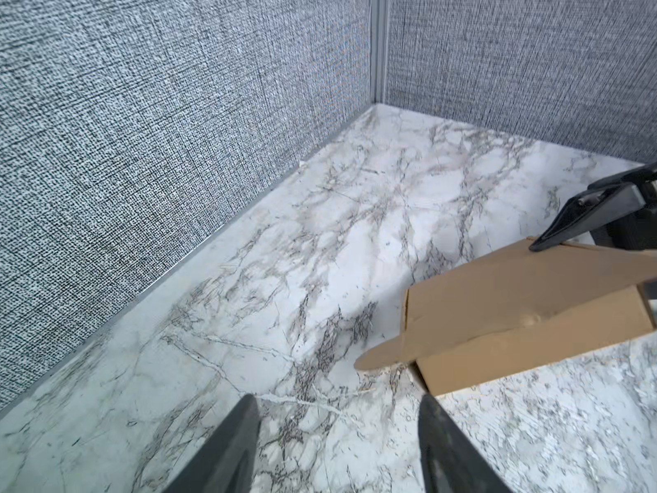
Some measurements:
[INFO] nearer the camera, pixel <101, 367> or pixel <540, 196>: Pixel <101, 367>.
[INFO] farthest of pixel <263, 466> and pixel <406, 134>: Pixel <406, 134>.
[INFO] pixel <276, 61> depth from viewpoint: 56.1 centimeters.
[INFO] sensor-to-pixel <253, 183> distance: 61.2 centimeters.
